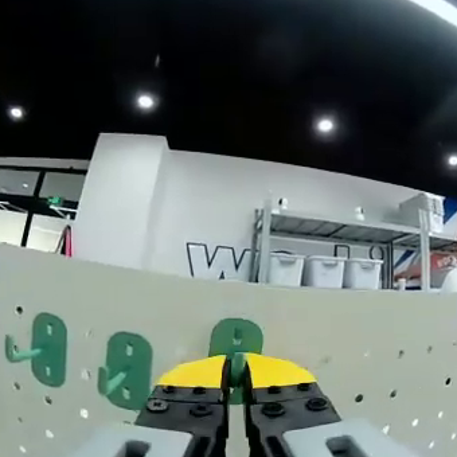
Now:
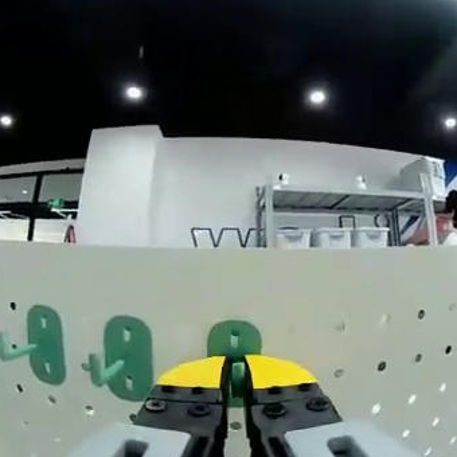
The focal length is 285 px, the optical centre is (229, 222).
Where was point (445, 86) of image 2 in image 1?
[451, 125]
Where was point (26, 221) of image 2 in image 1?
[24, 214]
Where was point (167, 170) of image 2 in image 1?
[170, 182]
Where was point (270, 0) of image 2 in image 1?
[289, 24]
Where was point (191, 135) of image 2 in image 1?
[196, 149]
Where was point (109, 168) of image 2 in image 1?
[112, 174]
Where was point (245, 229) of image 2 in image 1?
[240, 249]
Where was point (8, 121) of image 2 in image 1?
[19, 114]
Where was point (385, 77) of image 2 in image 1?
[393, 111]
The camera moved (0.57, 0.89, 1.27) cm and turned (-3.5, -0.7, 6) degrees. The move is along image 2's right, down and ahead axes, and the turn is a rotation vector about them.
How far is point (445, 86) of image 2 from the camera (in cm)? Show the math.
Same point in image 1: (451, 125)
Lens distortion: too large to triangulate
Estimated depth ≈ 206.3 cm
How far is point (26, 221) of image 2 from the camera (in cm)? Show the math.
Same point in image 1: (24, 214)
Lens distortion: too large to triangulate
Estimated depth ≈ 305.8 cm
